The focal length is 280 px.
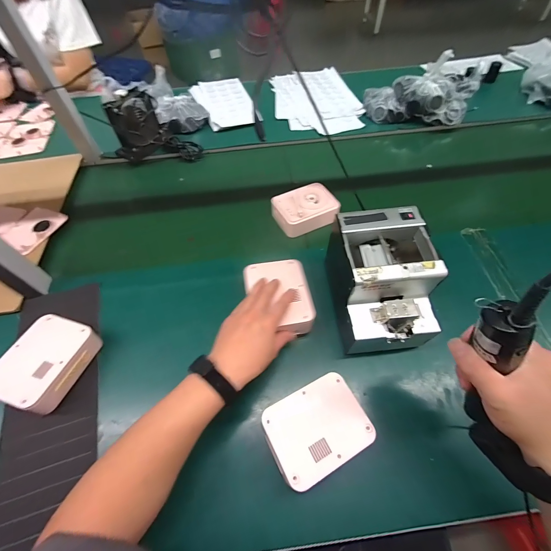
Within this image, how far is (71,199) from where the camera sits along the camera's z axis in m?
0.701

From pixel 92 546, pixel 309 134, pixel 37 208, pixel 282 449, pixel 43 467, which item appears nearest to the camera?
pixel 92 546

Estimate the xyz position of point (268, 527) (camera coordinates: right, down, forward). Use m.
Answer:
(-0.009, 0.321, 0.356)

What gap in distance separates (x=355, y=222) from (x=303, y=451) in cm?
31.6

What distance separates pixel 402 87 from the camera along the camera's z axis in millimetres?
788

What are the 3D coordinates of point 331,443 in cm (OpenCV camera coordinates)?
(7.0, 21.0, 35.0)

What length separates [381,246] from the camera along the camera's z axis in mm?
412

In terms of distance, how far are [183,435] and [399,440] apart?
0.306 m

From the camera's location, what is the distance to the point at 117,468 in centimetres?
28.5

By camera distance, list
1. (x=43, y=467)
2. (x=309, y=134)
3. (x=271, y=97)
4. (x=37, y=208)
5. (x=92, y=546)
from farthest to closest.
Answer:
1. (x=271, y=97)
2. (x=309, y=134)
3. (x=37, y=208)
4. (x=43, y=467)
5. (x=92, y=546)

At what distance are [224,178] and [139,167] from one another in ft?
0.794

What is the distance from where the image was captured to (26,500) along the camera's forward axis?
38.5 centimetres

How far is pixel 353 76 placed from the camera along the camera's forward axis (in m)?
1.077

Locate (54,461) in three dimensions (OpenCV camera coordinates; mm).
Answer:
(-330, 278, 416)

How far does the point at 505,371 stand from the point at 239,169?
2.511 ft

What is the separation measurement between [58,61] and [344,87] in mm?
990

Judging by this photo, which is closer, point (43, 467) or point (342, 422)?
point (342, 422)

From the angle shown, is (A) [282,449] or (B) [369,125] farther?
(B) [369,125]

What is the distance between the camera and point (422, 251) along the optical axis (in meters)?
0.406

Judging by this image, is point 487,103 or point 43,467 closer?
point 43,467

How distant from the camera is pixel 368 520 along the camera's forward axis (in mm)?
364

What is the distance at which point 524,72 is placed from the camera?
0.899m

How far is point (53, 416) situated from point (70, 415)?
23 millimetres
